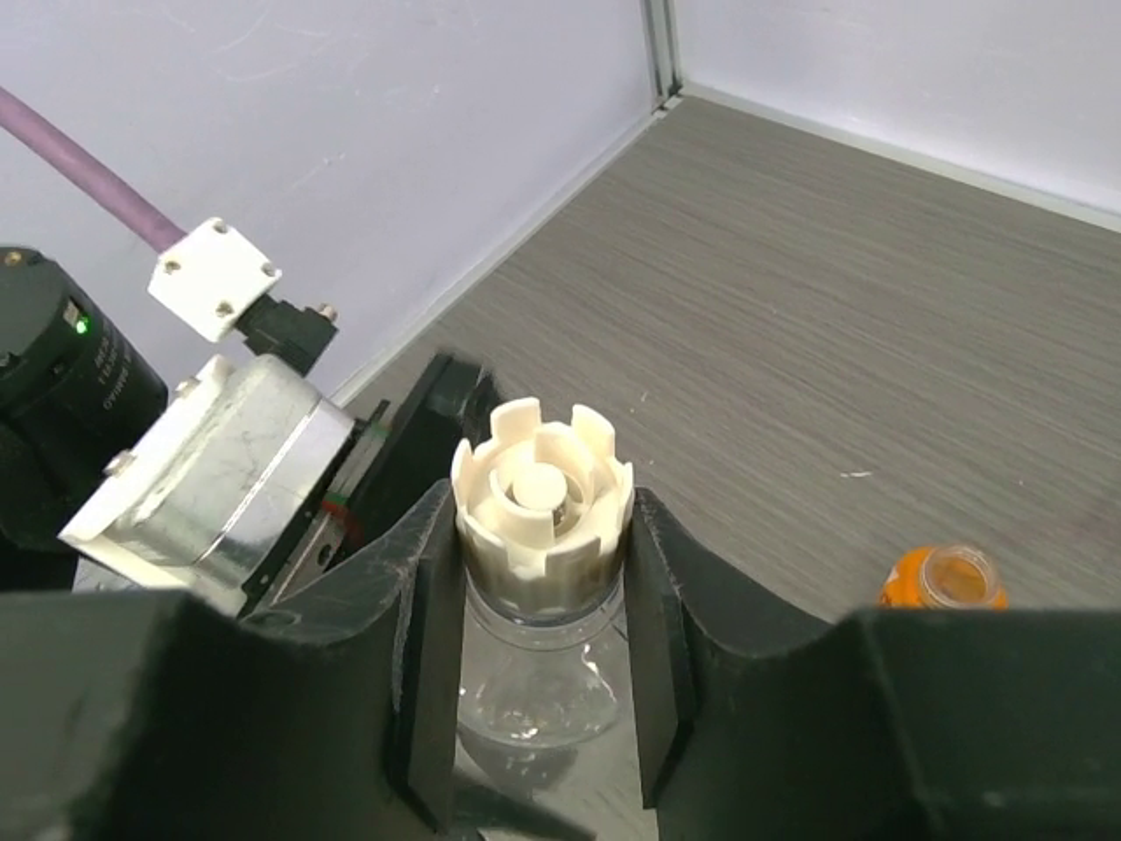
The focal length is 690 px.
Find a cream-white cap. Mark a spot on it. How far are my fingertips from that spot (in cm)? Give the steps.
Where the fingertips would meet: pixel (550, 502), depth ≈ 14.9 cm
Cream-white cap: pixel (543, 491), depth ≈ 11.8 cm
Forward = object depth - fingertip depth = 11.8 - 14.9 = -3.1 cm
Right of the fingertips ≈ 0.0 cm
Down from the fingertips ≈ -0.6 cm
Total distance = sqrt(forward^2 + right^2 + down^2) = sqrt((-3.1)^2 + 0.0^2 + (-0.6)^2) = 3.2 cm
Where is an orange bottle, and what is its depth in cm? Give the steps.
Pixel: (932, 577)
Edges: (888, 577), (999, 577)
Size in pixels = 999 - 888 = 111 px
Actual size ≈ 6.2 cm
Depth = focal length * actual size / size in pixels = 690 * 6.2 / 111 = 38.5 cm
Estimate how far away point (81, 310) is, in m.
0.179
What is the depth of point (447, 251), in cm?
78.2
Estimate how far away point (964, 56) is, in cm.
60.7
